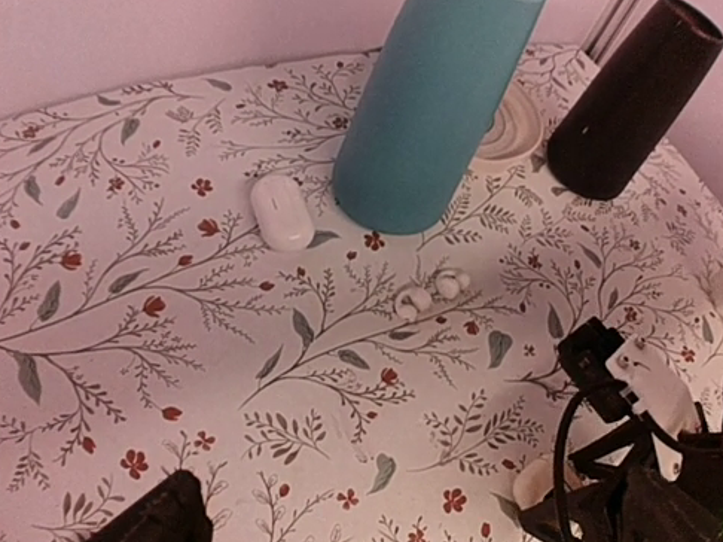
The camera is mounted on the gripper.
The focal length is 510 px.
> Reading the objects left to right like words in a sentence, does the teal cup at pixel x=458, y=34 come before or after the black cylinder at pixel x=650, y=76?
before
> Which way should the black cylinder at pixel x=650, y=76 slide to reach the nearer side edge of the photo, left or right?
right
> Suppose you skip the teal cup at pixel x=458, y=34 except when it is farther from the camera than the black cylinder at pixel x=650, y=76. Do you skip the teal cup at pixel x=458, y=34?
yes
